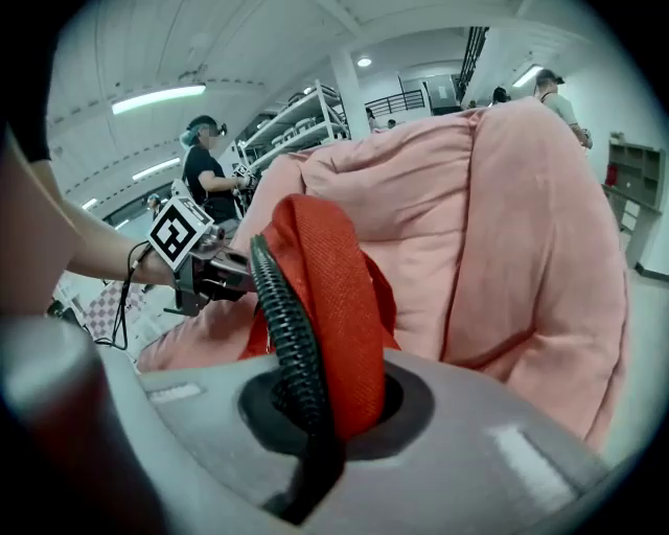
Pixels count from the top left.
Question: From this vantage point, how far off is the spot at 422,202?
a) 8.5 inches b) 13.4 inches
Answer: a) 8.5 inches

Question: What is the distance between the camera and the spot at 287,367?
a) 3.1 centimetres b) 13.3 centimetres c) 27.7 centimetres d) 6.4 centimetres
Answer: d) 6.4 centimetres

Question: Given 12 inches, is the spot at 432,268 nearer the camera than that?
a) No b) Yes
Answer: b) Yes

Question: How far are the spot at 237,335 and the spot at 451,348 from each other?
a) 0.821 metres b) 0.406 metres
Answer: b) 0.406 metres

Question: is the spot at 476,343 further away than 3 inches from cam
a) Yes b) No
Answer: a) Yes

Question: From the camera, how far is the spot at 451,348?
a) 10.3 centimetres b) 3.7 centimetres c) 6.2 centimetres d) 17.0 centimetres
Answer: d) 17.0 centimetres

